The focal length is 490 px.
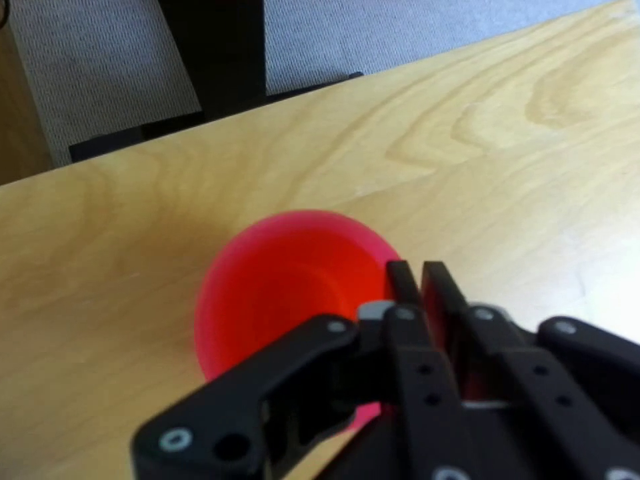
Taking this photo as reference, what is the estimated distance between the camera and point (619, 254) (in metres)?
0.28

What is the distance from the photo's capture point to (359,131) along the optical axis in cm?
27.8

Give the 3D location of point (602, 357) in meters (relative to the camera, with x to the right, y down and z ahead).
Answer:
(0.063, 0.026, 0.108)

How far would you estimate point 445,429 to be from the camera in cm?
7.8

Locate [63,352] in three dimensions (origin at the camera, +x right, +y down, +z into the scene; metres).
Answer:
(-0.133, 0.058, 0.255)

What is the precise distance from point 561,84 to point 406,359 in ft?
0.84

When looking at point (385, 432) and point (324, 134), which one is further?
point (324, 134)

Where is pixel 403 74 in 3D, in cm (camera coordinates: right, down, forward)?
(4.8, -9.6, 28.2)

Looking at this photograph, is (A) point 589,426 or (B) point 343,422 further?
(B) point 343,422

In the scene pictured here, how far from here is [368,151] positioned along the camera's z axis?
277mm

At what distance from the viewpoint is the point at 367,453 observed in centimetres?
8.3

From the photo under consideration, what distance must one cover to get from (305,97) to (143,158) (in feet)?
0.31

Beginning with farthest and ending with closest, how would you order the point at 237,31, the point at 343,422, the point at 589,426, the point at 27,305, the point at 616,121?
1. the point at 237,31
2. the point at 616,121
3. the point at 27,305
4. the point at 343,422
5. the point at 589,426

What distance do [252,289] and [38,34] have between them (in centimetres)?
113.4

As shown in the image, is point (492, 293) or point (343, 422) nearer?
point (343, 422)

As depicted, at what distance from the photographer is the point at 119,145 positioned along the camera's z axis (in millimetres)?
932

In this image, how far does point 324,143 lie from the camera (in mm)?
276

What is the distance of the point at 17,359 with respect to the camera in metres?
0.25

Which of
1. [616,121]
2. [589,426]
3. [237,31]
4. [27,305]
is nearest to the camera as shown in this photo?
[589,426]

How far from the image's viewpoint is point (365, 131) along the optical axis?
0.28 metres

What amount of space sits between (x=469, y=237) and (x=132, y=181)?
18.9cm

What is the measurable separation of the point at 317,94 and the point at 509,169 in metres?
0.12

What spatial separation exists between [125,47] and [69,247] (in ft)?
3.11
